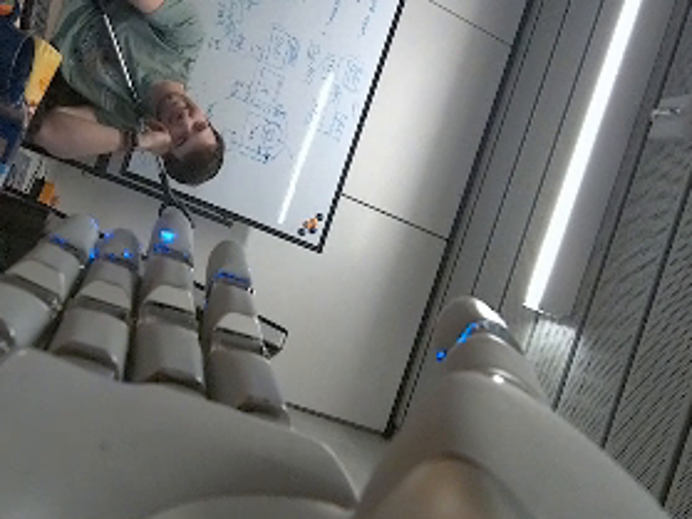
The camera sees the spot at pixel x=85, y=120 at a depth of 1423 mm.
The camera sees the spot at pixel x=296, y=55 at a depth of 2013 mm.
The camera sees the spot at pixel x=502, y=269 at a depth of 2188 mm.
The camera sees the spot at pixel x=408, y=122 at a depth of 2433 mm.
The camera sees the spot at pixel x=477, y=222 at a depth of 2409 mm.
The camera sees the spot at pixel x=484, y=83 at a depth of 2547 mm.
